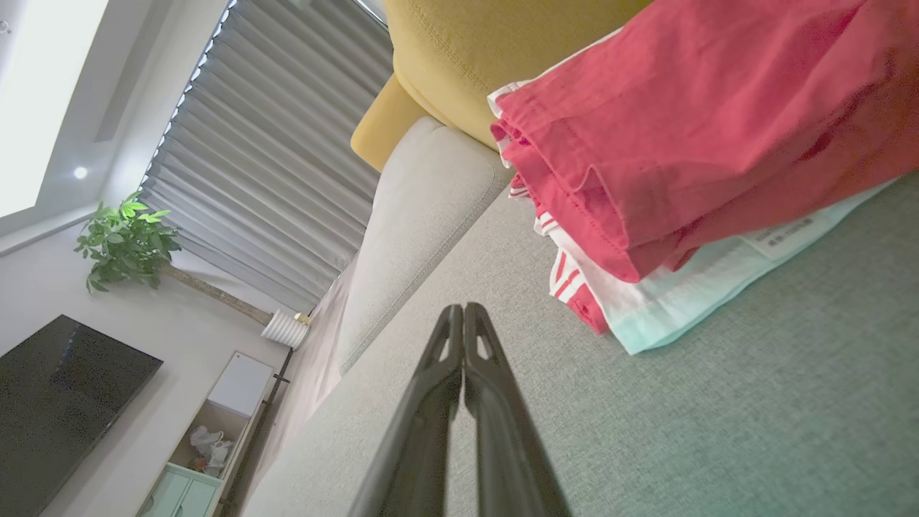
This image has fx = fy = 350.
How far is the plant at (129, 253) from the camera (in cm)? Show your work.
True span ≈ 65.1 cm
Edge pixels: (115, 208), (140, 284)
Span in pixels = sqrt((140 - 115)^2 + (284 - 208)^2) = 80 px
Distance = focal length * true span / span in pixels = 350 * 65.1 / 80 = 284.8 cm
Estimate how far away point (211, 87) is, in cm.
316.1
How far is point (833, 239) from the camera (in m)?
0.126
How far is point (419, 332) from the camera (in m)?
0.354
